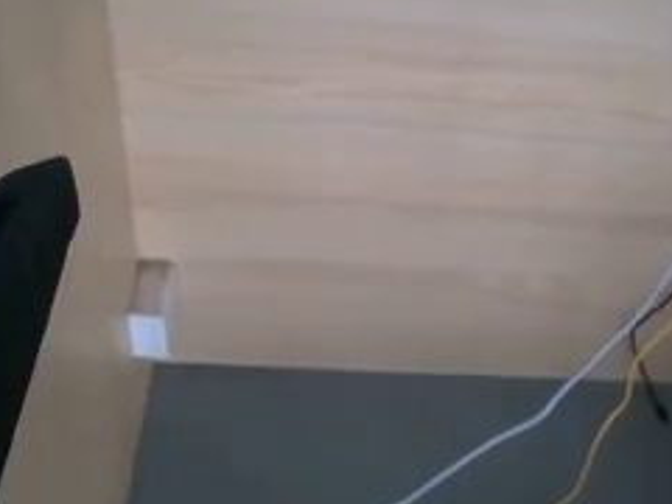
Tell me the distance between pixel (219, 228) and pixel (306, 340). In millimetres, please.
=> 231
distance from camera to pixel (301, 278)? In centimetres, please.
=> 109.8
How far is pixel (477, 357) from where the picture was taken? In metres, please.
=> 1.219
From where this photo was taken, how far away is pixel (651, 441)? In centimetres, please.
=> 118.4
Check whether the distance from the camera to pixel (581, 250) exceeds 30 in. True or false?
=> True.
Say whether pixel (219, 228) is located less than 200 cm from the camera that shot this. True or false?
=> True.
